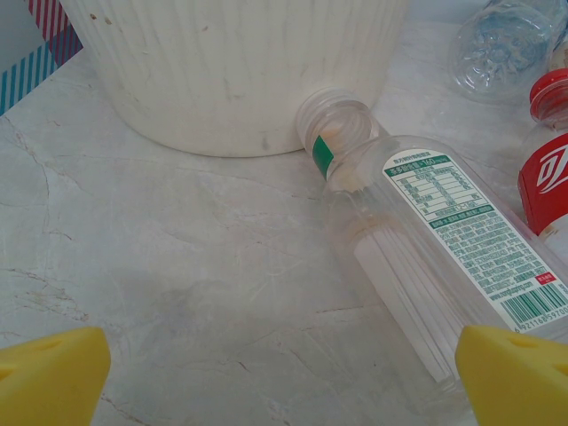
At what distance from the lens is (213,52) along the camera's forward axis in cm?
16.4

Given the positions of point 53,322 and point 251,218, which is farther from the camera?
point 251,218

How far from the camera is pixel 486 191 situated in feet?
0.423

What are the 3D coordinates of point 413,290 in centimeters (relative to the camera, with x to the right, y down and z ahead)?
(4.9, 2.8, 12.6)

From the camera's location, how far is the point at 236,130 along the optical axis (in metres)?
0.203

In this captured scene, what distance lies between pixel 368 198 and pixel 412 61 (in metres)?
0.221

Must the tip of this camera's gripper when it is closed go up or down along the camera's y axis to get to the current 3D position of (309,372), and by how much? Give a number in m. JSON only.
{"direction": "down", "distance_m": 0.030}

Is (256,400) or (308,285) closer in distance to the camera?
(256,400)

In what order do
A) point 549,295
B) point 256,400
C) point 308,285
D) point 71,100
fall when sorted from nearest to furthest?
1. point 549,295
2. point 256,400
3. point 308,285
4. point 71,100

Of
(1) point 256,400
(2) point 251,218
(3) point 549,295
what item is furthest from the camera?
(2) point 251,218

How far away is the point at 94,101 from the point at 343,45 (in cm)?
19.2

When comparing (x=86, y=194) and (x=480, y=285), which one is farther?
(x=86, y=194)

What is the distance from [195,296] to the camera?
164mm

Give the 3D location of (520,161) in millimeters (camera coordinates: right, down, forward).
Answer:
(155, -34, 221)

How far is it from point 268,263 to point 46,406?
0.377 ft

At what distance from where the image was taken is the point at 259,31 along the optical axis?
0.158 metres

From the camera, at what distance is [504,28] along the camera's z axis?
273 millimetres

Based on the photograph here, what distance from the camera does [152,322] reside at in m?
0.156

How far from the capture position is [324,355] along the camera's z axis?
0.147 m

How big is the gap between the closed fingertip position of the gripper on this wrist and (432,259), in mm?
61

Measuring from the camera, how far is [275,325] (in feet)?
0.510

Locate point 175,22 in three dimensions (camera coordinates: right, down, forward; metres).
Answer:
(-0.046, -0.085, 0.153)

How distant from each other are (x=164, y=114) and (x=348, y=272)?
0.136 metres

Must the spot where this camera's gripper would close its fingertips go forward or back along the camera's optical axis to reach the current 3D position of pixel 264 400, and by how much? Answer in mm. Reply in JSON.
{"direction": "forward", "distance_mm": 43}

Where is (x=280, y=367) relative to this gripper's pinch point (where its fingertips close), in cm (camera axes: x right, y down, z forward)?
(0.0, 2.9, 5.1)

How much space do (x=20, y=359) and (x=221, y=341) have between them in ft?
0.289

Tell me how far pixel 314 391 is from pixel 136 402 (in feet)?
0.231
